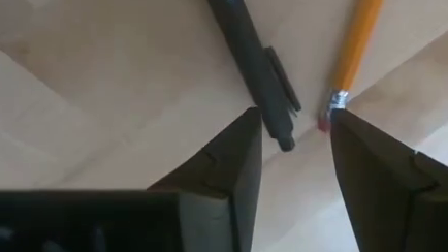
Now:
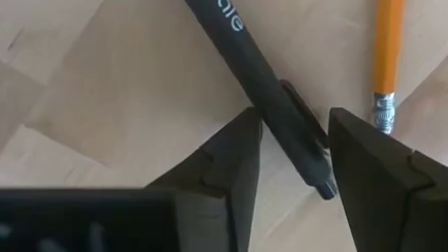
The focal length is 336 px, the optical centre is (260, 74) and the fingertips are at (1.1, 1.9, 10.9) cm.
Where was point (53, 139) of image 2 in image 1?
[23, 67]
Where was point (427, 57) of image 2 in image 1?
[376, 70]
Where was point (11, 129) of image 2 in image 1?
out of view
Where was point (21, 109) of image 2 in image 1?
[0, 30]
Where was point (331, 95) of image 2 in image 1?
[298, 81]
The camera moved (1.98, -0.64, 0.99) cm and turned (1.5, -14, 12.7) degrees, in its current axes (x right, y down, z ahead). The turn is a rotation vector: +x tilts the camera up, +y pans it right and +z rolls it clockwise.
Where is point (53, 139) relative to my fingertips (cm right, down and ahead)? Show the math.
Match in image 1: (23, 67)
Lens distortion: small
With the camera's turn undone = (23, 67) rotated by (-1.5, 14, -12.7) degrees = (133, 114)
Disparity in x = 133 - 53 = 80 px
Pixels from centre = 133 - 260 = -127 px
Depth = (focal length × move right - pixels from centre × move ahead) / disparity = (336 × 1.98 - (-127) × 0.99) / 80 = (665.28 - (-125.73)) / 80 = 791.01 / 80 = 9.9 cm
Right of the camera = (x - centre x) × depth / focal length = (53 - 260) × 9.9 / 336 = -6.1 cm
Down from the camera = (y - centre y) × depth / focal length = (139 - 74) × 9.9 / 336 = 1.9 cm
From the fingertips = (right, down, depth) - fingertips = (-6.1, 1.9, 9.9) - (1.1, 1.9, 10.9) = (-7.2, 0.0, -1.0) cm
Between the fingers? no
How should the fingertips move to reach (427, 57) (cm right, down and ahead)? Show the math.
Match in image 1: (376, 70)
Lens distortion: small
With the camera's turn undone = (376, 70) rotated by (-1.5, 14, -12.7) degrees = (474, 40)
Disparity in x = 474 - 427 = 47 px
Pixels from centre = 474 - 260 = 214 px
Depth = (focal length × move right - pixels from centre × move ahead) / disparity = (336 × 1.98 - 214 × 0.99) / 47 = (665.28 - 211.86) / 47 = 453.42 / 47 = 9.6 cm
Right of the camera = (x - centre x) × depth / focal length = (427 - 260) × 9.6 / 336 = 4.8 cm
Down from the camera = (y - centre y) × depth / focal length = (57 - 74) × 9.6 / 336 = -0.5 cm
From the fingertips = (right, down, depth) - fingertips = (4.8, -0.5, 9.6) - (1.1, 1.9, 10.9) = (3.7, -2.4, -1.3) cm
Between the fingers? no
